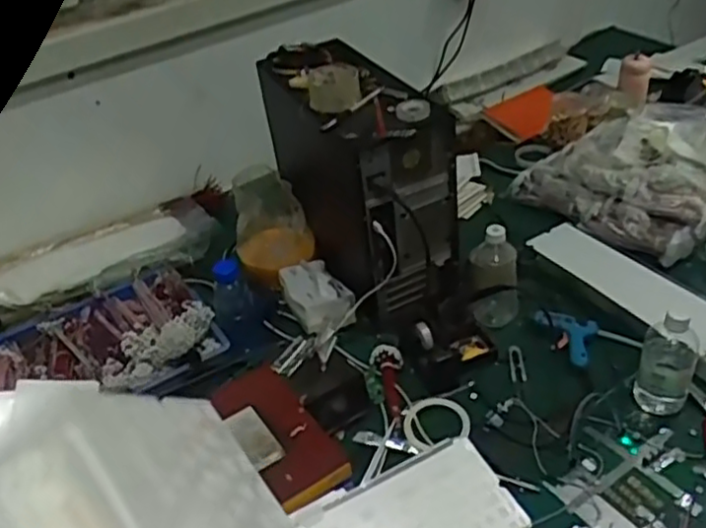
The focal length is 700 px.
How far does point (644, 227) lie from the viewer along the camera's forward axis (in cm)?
127.6

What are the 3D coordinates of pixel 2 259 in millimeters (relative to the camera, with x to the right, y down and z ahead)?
(-710, -9, 1423)

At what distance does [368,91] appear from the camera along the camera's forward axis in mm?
1172

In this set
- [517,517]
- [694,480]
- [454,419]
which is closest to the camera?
[517,517]

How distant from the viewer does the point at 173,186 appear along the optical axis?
157.4 cm

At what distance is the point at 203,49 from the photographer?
142.3 cm

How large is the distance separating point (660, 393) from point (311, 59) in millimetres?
784

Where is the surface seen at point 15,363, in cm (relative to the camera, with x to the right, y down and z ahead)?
(-56.6, 16.8, 117.7)

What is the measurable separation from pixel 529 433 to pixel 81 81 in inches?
42.16

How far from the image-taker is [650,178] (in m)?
1.306

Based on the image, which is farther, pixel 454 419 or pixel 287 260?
pixel 287 260

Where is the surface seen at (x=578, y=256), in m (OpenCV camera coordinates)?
(0.396, -0.013, 1.234)

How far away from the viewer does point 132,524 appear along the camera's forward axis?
0.290 m

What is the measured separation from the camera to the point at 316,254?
52.42 inches

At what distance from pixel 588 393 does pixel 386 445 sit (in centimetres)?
29.9

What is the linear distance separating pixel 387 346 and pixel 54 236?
80.0cm

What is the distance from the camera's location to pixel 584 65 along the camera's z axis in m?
1.754

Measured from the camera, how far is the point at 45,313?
130.2 centimetres

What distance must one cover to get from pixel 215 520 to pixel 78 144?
1.275 meters

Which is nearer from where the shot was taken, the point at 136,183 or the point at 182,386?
the point at 182,386

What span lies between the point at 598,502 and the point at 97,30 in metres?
1.207

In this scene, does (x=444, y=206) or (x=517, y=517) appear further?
(x=444, y=206)

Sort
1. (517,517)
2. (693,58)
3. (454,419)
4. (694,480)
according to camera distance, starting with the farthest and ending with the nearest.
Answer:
1. (693,58)
2. (454,419)
3. (694,480)
4. (517,517)
